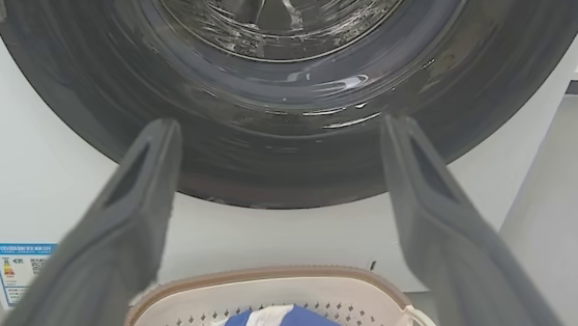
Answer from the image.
Point to a door, then give the depth in centimetres. column 58, row 50, 40.0 cm
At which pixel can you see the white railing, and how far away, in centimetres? White railing not found.
Estimate the camera's range to point column 244, row 90. Use centimetres. Just the number. 49.5
